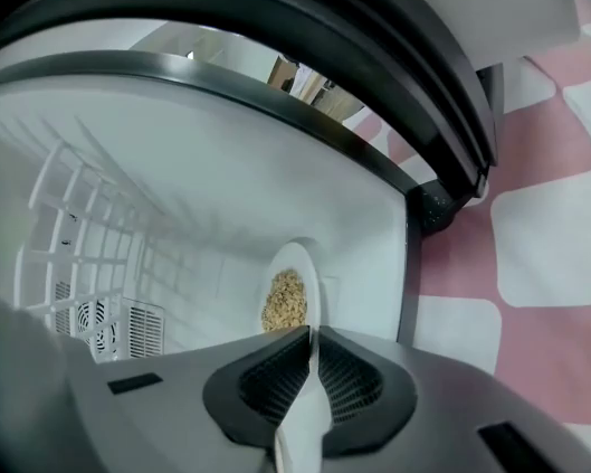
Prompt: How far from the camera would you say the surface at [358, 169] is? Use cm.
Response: About 7.7cm.

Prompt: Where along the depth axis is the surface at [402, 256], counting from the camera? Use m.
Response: About 0.084m.

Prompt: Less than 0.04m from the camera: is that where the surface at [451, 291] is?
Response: No.

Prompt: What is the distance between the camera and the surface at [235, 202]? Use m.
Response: About 0.120m.

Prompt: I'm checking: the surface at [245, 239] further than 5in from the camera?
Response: Yes.

